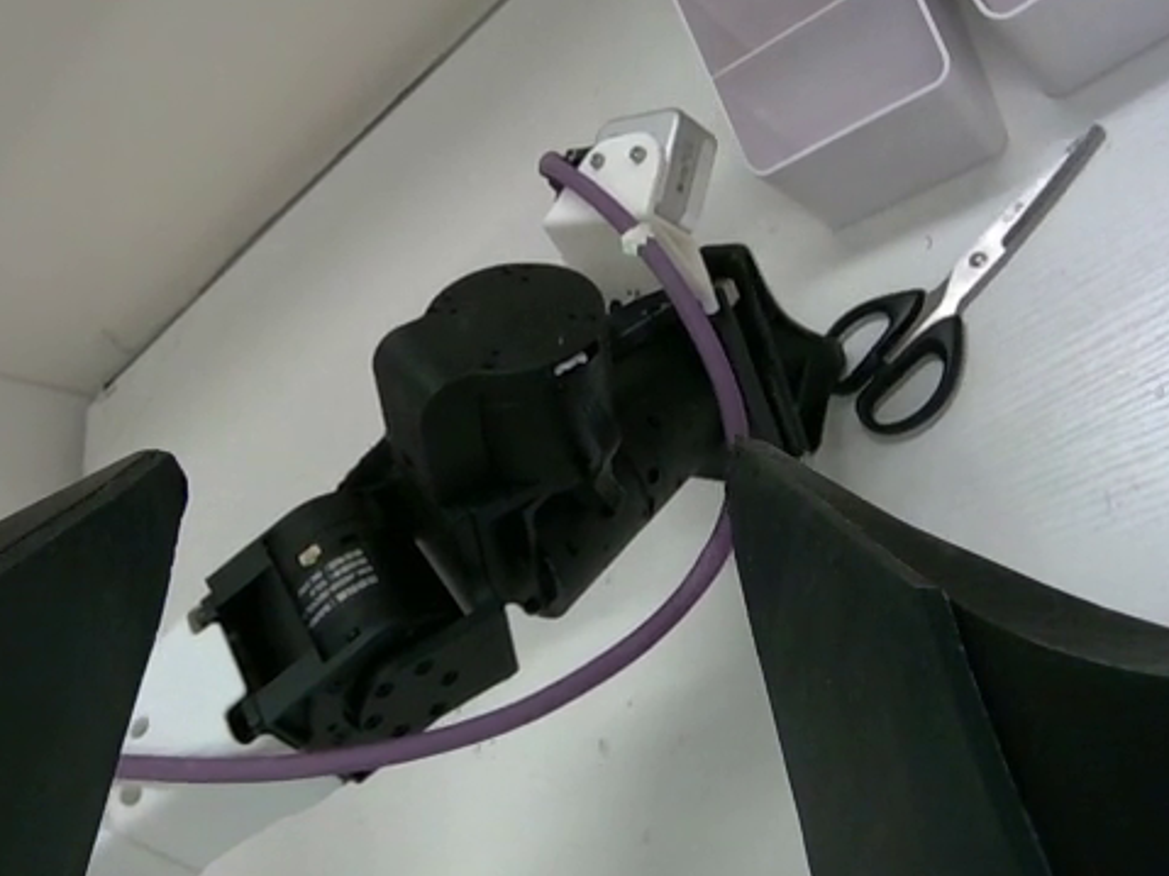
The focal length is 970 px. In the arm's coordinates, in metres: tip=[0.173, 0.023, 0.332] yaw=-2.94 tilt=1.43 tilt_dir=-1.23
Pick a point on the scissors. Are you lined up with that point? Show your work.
Scissors: pixel (945, 323)
Going straight down, the gripper lands at: (1100, 685)
Error right in the picture ~ -0.016 m
Error up in the picture ~ 0.153 m
Picture right, in the arm's axes = (cos(yaw), sin(yaw)) = (cos(-2.94), sin(-2.94)) = (-0.980, -0.200)
Picture up, in the arm's axes = (-sin(yaw), cos(yaw)) = (0.200, -0.980)
Move = error right * picture right + error up * picture up = -0.016 * (-0.980, -0.200) + 0.153 * (0.200, -0.980) = (0.046, -0.147) m
Target = tip + move = (0.173, 0.023) + (0.046, -0.147) = (0.219, -0.124) m
Distance to move = sqrt(0.046**2 + (-0.147)**2) = 0.154 m
Lined up (within 0.02 m)? 0.154 >= 0.02, so no
